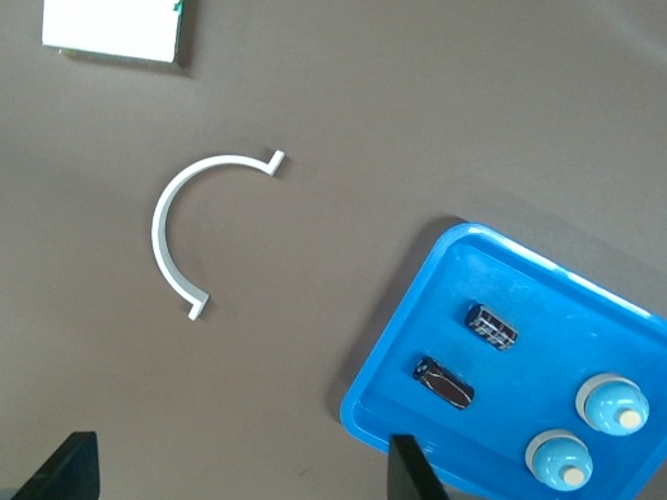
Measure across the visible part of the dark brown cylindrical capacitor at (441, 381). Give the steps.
True span ≈ 6.8 cm
Edges: (417, 364), (470, 402)
Span in the image = sqrt((470 - 417)^2 + (402 - 364)^2) = 65 px
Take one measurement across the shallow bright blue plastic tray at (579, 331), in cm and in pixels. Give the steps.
True span ≈ 25.9 cm
Edges: (473, 493), (585, 279)
Span in the image = sqrt((585 - 473)^2 + (493 - 279)^2) = 242 px
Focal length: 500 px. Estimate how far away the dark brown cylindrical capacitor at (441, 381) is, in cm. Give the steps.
Distance from the camera = focal length * true span / span in the image = 500 * 6.8 / 65 = 52.3 cm
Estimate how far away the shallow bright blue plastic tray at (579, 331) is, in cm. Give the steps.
Distance from the camera = focal length * true span / span in the image = 500 * 25.9 / 242 = 53.5 cm
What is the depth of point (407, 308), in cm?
50.5
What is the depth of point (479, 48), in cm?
48.1
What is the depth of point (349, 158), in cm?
51.0
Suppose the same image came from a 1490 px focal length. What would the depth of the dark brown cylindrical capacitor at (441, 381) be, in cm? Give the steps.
Distance from the camera = focal length * true span / span in the image = 1490 * 6.8 / 65 = 155.9 cm
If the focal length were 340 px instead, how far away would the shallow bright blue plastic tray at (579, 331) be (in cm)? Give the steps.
Distance from the camera = focal length * true span / span in the image = 340 * 25.9 / 242 = 36.4 cm
